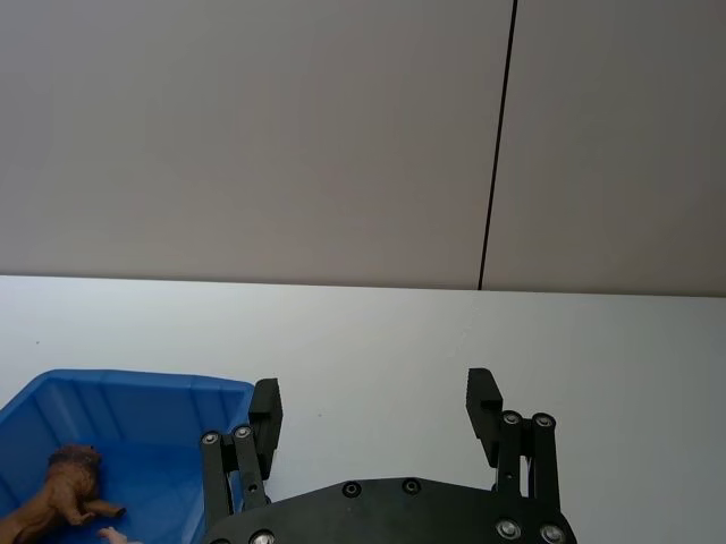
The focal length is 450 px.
Seen from the camera, the spot at (633, 510) lies at a depth of 32.1 centimetres.
The segment joining the spot at (108, 491) and the spot at (655, 498) has a length of 40.9 centimetres.
The direct distance between the spot at (185, 341) and the spot at (313, 126) works out to 27.8 centimetres.
The spot at (711, 355) has a depth from the camera of 45.7 centimetres.
The depth of the spot at (185, 341) is 49.5 centimetres.
The z-distance from the camera to the spot at (108, 491) is 33.5 centimetres.
The depth of the spot at (665, 34) is 41.6 centimetres.
From the viewpoint of this photo, the spot at (655, 498) is 32.8 centimetres away.
